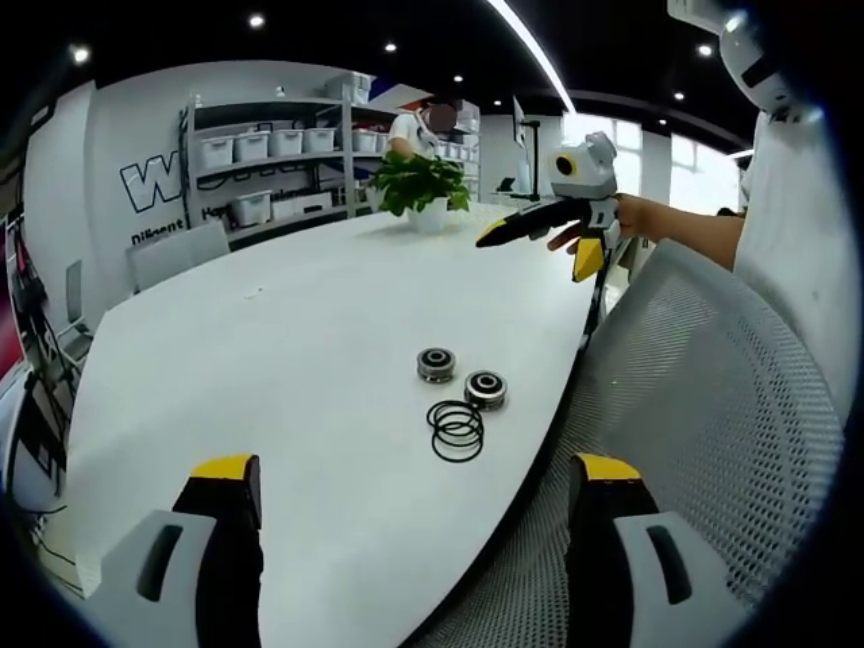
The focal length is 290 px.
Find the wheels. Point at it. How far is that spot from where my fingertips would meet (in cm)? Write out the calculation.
Where the fingertips would meet: at (434, 462), depth ≈ 11.6 cm
Wheels: at (436, 362), depth ≈ 29.8 cm
Forward = object depth - fingertip depth = 29.8 - 11.6 = 18.2 cm
Right of the fingertips ≈ 0.7 cm
Down from the fingertips ≈ -2.3 cm
Straight-line distance = √(forward² + right² + down²) = √(18.2² + 0.7² + (-2.3)²) = 18.4 cm
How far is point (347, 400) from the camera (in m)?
0.276
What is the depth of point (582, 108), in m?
3.471
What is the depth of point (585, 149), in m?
0.224
